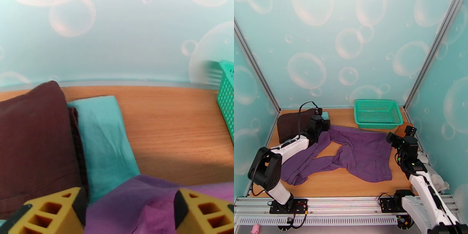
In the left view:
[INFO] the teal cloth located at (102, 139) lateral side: left
